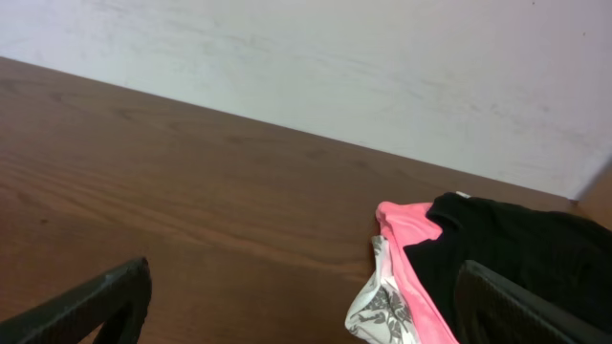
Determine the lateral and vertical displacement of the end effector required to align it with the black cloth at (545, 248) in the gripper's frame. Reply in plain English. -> It's 11.2 inches right and 6.4 inches down.
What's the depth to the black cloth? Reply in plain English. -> It's about 14.3 inches away.
